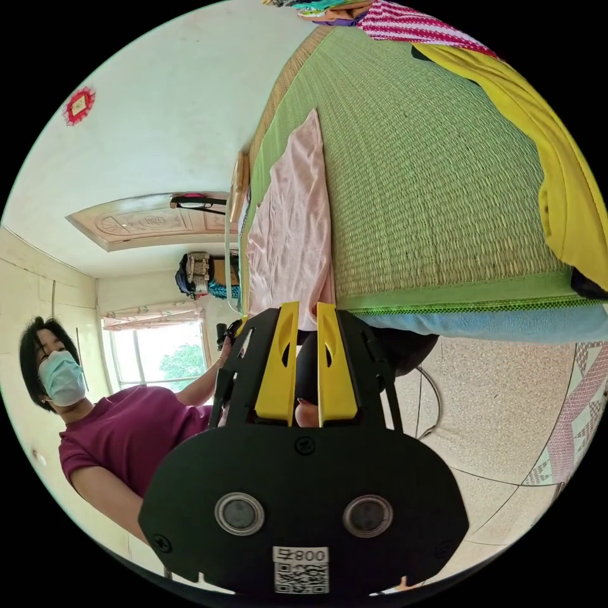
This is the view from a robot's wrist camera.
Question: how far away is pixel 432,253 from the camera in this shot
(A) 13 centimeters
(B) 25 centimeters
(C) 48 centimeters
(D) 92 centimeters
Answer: A

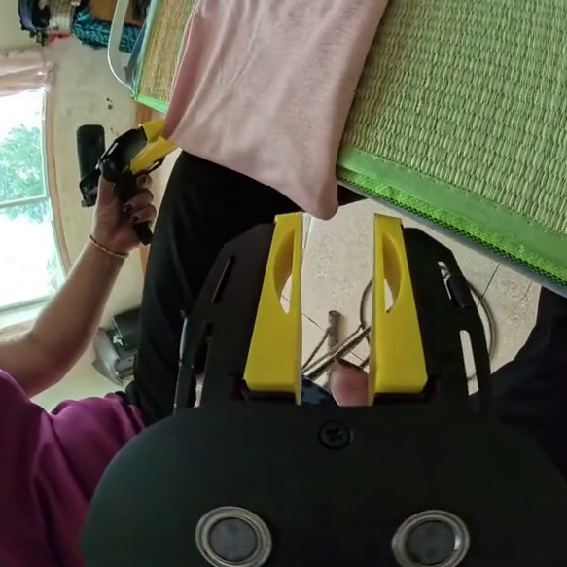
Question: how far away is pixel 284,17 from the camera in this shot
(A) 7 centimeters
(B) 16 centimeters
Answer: B

